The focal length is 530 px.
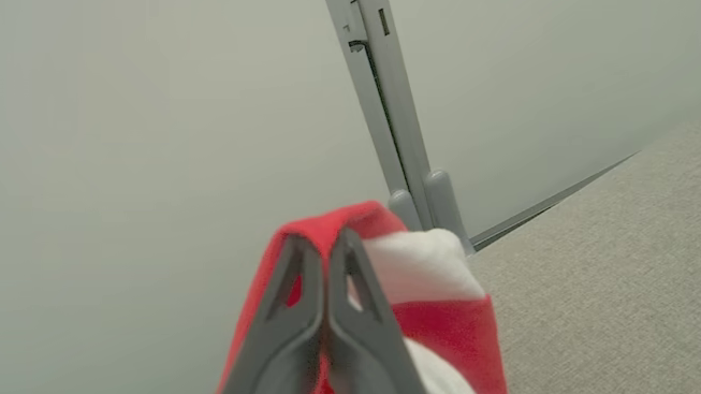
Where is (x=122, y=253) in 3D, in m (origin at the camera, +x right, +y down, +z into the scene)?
(-0.287, 0.072, 0.641)

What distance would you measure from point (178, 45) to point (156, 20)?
3.5 cm

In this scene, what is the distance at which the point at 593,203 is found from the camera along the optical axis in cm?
50.0

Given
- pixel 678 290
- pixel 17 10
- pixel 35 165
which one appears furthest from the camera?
pixel 35 165

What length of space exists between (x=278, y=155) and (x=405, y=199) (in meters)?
0.215

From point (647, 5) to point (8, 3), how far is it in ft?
2.937

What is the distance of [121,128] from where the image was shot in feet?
1.923

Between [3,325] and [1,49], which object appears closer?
[1,49]

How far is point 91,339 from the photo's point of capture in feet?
2.179

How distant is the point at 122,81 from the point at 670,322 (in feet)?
1.808

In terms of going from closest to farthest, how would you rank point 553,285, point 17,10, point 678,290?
point 678,290 → point 553,285 → point 17,10

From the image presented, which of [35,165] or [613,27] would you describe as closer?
[35,165]

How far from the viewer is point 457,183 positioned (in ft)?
2.780

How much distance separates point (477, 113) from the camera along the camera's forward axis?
806mm

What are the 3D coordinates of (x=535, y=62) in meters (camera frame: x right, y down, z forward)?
(0.273, -0.199, 0.817)

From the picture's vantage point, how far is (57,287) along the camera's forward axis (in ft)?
2.021

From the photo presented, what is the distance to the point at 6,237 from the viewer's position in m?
0.568

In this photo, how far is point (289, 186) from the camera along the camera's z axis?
0.717 m

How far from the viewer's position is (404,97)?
2.437ft

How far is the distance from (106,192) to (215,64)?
198 millimetres

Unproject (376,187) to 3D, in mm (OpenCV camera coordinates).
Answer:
(37, -13, 783)

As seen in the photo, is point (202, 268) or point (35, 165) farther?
point (202, 268)

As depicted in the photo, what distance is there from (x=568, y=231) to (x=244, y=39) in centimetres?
40.5
